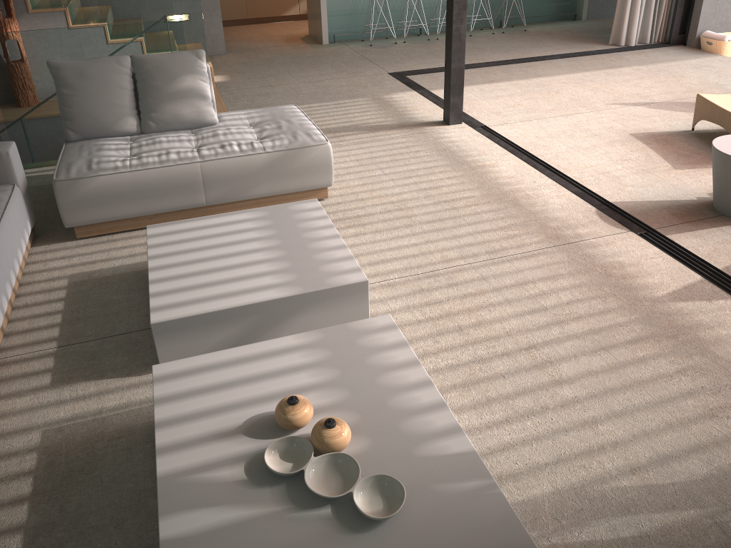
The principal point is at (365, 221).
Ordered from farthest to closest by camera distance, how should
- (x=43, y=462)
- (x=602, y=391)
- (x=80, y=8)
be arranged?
(x=80, y=8), (x=602, y=391), (x=43, y=462)

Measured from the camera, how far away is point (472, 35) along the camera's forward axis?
8.74 m

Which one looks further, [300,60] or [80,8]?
[300,60]

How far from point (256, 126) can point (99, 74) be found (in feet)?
3.30

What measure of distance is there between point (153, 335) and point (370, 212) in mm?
1687

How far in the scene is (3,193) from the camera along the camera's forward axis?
327 centimetres

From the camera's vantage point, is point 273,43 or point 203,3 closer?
point 203,3

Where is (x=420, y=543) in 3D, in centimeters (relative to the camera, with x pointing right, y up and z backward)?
(14, -81, -159)

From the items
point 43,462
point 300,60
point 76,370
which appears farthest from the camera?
point 300,60

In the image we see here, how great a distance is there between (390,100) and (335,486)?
4.65 meters

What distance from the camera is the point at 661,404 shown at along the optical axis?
2.34 m

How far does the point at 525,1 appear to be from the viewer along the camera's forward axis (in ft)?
30.5

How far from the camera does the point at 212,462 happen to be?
1840 mm

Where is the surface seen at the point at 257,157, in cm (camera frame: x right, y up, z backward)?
(-64, 38, -373)

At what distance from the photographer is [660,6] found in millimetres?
7775

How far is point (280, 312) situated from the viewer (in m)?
2.63

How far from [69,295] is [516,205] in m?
2.55

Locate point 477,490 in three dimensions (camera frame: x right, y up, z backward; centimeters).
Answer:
(31, -74, -173)

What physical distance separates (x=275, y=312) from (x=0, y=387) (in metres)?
1.13

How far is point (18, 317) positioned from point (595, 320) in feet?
8.71

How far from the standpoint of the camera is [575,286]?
306 centimetres

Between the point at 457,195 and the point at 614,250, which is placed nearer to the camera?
the point at 614,250

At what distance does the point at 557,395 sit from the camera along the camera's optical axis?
2.40m
